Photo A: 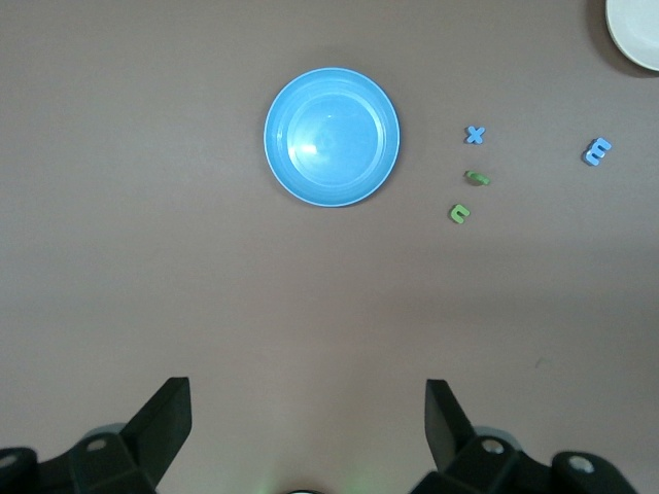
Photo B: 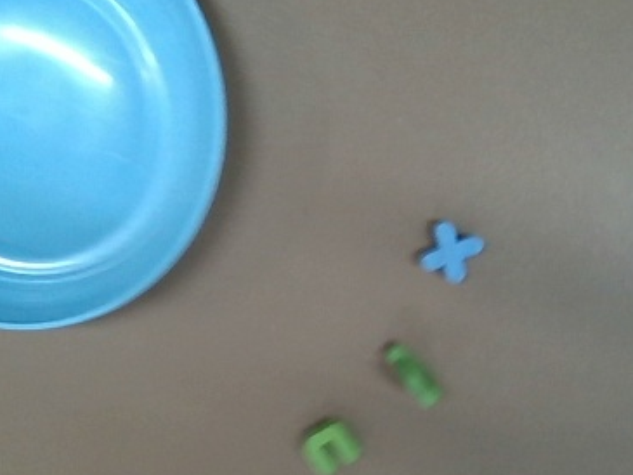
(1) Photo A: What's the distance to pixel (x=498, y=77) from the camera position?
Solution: About 58.6cm
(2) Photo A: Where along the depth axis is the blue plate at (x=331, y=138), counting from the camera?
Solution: About 60.1cm
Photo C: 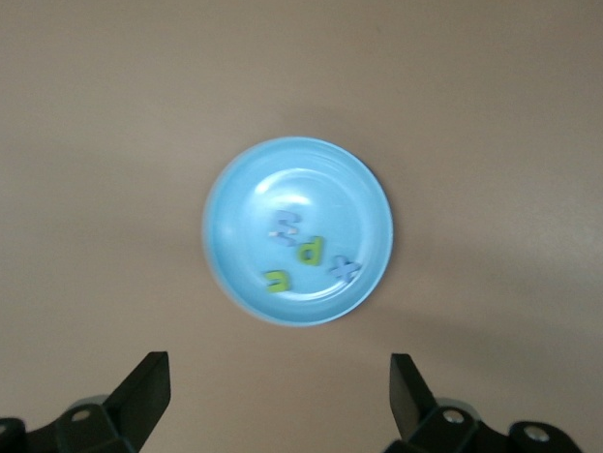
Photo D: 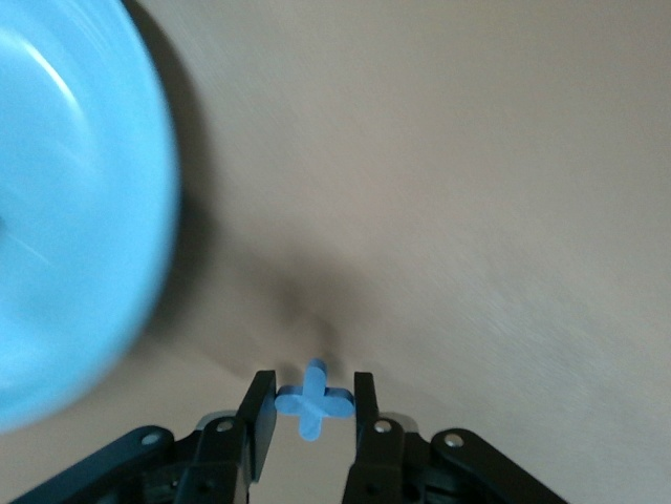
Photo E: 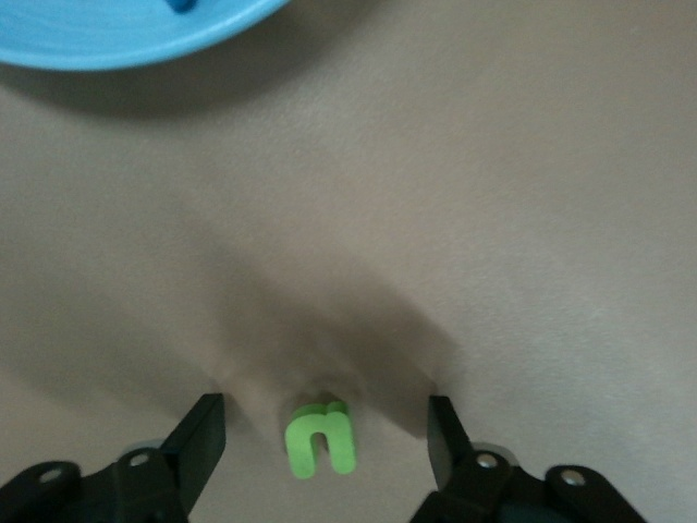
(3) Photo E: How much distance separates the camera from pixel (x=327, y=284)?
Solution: About 14.4cm
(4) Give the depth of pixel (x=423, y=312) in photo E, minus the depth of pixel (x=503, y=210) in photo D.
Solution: -2.3cm
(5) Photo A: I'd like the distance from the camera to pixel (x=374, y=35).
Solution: About 58.4cm
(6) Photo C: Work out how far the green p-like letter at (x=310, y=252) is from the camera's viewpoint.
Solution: About 41.1cm
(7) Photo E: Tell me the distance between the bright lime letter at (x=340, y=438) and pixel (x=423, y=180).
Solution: About 9.2cm
